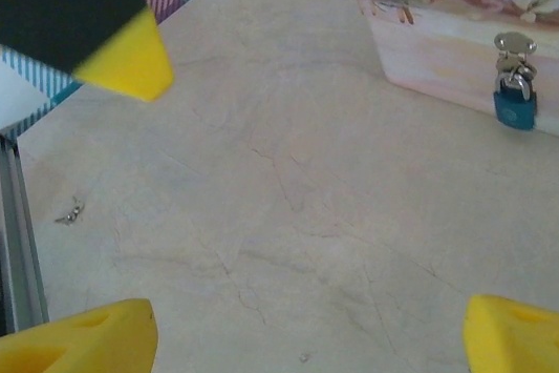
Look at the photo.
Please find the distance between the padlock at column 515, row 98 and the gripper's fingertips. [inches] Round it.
9 inches
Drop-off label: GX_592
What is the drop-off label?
GX_592
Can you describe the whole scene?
Yellow gripper fingers reach over a pale, marble-like surface with thin cracks or veins. A light-coloured box with a blue padlock on its metal latch stands at the upper right, and a small shiny metal item lies on the left. Striped and patterned items show at the upper left, partly hidden by a black and yellow part.
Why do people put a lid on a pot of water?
A lid traps heat and steam, so the water boils faster.
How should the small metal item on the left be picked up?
Pinch it gently from above with the fingertips, since it is small and lies nearly flat on the surface.
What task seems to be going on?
Probably unlocking a box
